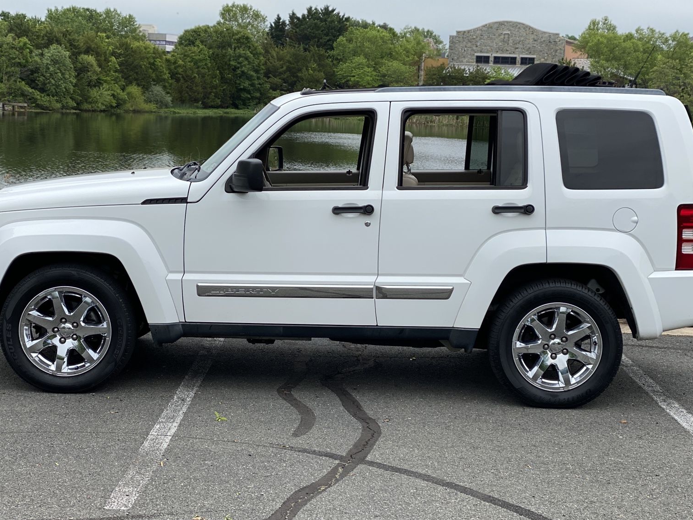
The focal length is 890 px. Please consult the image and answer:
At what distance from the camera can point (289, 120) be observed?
603 cm

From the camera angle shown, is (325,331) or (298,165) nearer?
(325,331)

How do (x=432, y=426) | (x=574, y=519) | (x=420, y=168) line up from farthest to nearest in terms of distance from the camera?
(x=420, y=168), (x=432, y=426), (x=574, y=519)

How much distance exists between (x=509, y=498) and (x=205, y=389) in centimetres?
257

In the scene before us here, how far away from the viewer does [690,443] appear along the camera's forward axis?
5486 mm

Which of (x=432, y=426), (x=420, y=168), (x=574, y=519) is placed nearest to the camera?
(x=574, y=519)

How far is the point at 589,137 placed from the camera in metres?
5.98

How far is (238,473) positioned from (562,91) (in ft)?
11.0

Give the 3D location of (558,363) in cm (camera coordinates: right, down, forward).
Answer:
(144, 71, 606)

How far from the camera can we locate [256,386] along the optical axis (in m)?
6.42

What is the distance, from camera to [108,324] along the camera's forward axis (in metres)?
6.04

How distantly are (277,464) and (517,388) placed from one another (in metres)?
1.91

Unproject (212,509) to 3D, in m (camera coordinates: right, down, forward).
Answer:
(-0.64, 1.19, 4.28)

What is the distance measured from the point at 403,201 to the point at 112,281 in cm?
204

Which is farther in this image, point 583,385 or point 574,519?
point 583,385

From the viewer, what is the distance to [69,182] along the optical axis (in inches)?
250

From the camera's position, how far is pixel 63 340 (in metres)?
6.11

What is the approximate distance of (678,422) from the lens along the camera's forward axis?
5911 millimetres

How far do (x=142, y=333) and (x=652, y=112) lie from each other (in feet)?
12.7

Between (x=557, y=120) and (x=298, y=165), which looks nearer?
(x=557, y=120)

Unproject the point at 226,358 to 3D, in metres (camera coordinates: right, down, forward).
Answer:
(-0.97, 0.80, 7.24)

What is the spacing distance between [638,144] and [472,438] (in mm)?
2270

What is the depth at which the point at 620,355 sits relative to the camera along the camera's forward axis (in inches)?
236
